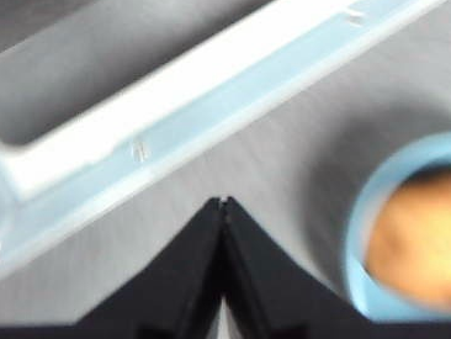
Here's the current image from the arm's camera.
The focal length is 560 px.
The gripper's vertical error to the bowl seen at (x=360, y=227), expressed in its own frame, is 8.1 cm down.
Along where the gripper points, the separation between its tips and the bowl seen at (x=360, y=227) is 12.9 cm.
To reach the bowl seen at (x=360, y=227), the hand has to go right.
